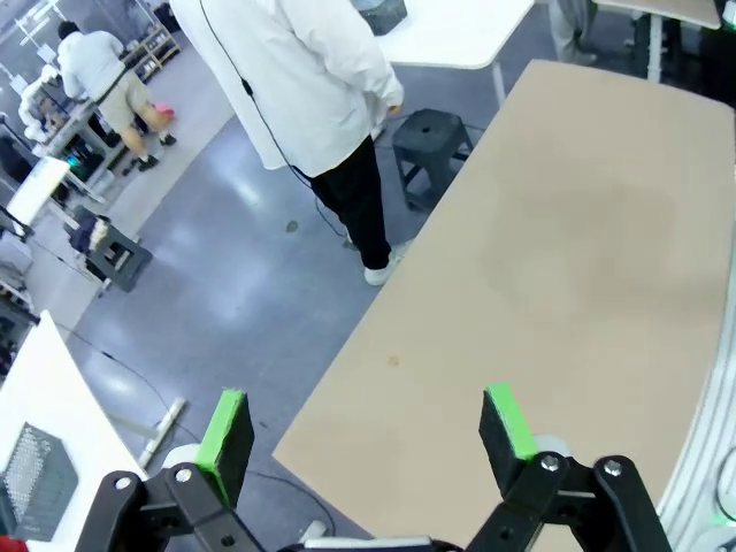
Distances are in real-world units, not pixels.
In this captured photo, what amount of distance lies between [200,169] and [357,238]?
223.9cm

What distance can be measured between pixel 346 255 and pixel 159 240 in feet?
5.481

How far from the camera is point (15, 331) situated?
334.2 cm

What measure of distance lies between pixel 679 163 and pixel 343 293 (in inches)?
60.44

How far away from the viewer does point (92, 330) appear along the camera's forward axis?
2686mm

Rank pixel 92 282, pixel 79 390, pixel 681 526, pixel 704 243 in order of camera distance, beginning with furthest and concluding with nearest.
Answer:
pixel 92 282 → pixel 79 390 → pixel 704 243 → pixel 681 526

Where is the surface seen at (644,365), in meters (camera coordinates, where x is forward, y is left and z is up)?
(0.540, -0.434, -0.125)

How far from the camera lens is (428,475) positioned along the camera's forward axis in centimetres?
58.6

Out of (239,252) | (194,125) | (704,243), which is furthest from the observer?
(194,125)

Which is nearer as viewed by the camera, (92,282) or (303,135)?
(303,135)

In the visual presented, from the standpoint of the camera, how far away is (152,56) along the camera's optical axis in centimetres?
496.7

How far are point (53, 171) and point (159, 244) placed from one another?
41.56 inches

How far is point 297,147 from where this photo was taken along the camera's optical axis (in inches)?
43.08

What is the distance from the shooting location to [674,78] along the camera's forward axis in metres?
1.859

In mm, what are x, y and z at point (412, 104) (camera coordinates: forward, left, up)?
(2558, -306, 1184)

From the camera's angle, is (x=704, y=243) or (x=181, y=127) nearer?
(x=704, y=243)

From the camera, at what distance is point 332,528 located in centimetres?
142.2

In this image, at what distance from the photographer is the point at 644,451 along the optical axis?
1.564 feet

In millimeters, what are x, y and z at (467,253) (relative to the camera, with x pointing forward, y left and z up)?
(766, -191, 58)

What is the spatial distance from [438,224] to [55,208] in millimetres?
2980

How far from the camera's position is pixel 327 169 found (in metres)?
1.159

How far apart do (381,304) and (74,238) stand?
8.640 ft

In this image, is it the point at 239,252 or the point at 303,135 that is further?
the point at 239,252
